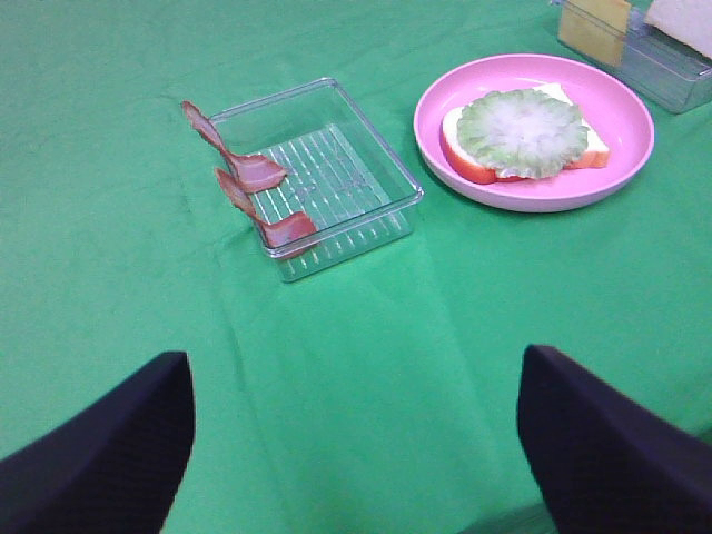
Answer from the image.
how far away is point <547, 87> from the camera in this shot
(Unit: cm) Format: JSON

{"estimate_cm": 54.6}

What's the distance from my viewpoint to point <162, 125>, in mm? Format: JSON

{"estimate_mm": 596}

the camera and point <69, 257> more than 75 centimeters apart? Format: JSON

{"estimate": false}

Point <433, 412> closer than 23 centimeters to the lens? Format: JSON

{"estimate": false}

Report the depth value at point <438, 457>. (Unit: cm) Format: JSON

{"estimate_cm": 34.8}

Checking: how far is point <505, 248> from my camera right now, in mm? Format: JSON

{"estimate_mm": 451}

